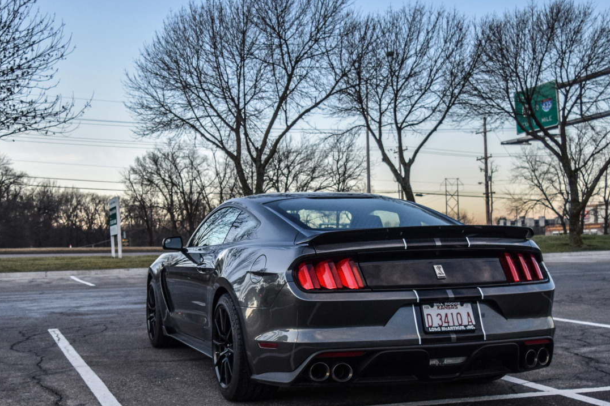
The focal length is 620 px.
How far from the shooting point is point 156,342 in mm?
5942

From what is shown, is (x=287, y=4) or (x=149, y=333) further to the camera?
(x=287, y=4)

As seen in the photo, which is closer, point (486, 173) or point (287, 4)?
point (287, 4)

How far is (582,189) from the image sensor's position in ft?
202

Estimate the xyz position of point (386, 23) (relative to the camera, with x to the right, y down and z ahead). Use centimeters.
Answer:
(330, -729, 2520)

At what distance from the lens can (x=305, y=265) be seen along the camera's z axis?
3427 millimetres

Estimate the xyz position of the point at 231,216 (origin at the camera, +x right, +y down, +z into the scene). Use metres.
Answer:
(-0.58, 0.10, 4.93)

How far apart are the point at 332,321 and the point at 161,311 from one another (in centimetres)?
289

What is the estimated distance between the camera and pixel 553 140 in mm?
28643

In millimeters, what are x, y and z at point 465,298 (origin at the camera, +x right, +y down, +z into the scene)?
(888, 532, 3438)

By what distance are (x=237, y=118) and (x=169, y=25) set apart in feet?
14.2

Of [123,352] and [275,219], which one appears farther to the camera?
[123,352]

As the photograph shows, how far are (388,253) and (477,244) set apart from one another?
1.86 feet

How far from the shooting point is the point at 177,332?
5426mm

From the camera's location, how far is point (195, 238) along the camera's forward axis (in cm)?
558

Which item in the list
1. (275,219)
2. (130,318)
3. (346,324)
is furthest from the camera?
(130,318)

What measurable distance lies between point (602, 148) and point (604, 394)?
27513 millimetres

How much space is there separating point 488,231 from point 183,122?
2237 cm

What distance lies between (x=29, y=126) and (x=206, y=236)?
56.8 ft

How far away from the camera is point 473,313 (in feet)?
11.3

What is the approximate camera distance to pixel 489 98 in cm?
2746

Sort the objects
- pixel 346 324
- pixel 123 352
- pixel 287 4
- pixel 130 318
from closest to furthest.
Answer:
1. pixel 346 324
2. pixel 123 352
3. pixel 130 318
4. pixel 287 4

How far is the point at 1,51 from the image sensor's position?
19.6m
